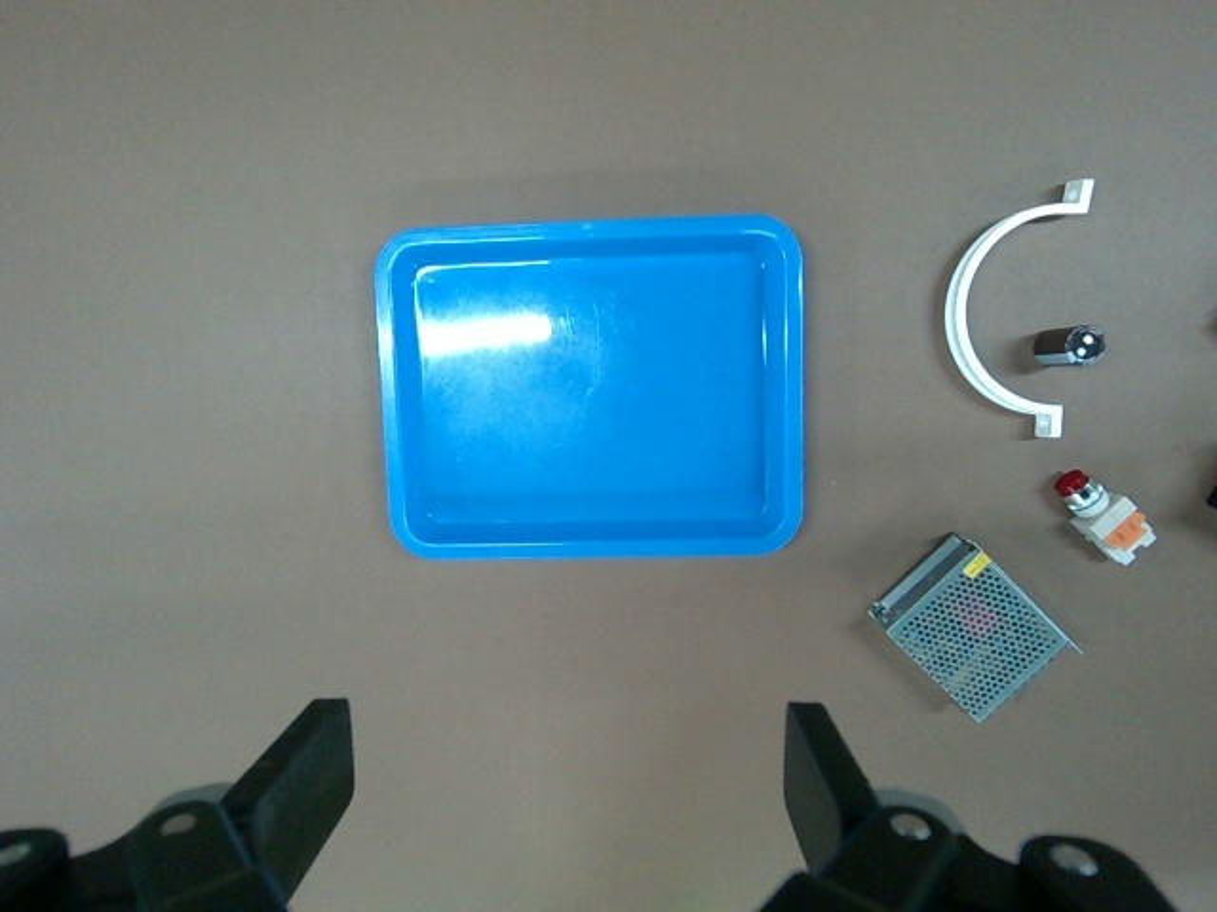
width check, the blue tray vs 0.2 m: is it wider
Answer:
Yep
In this picture, how far from the camera is the capacitor at (1075, 342)? Use metres.
Answer:
0.541 m
Find the distance between the blue tray and the camera. Use metres.
Answer:
0.608 m
